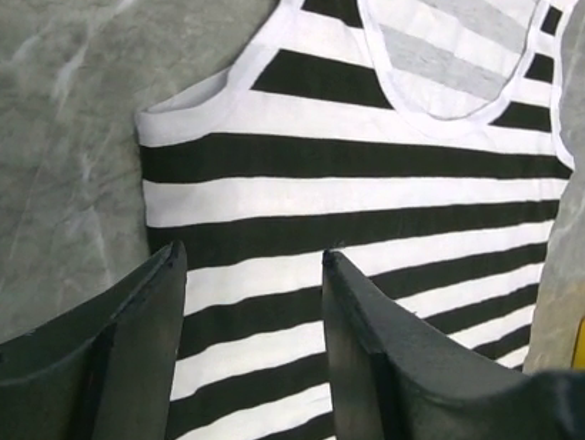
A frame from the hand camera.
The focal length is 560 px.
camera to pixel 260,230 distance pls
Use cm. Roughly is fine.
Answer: 26 centimetres.
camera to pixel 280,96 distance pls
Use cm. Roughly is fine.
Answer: 25 centimetres.
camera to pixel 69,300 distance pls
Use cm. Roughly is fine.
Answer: 20 centimetres.
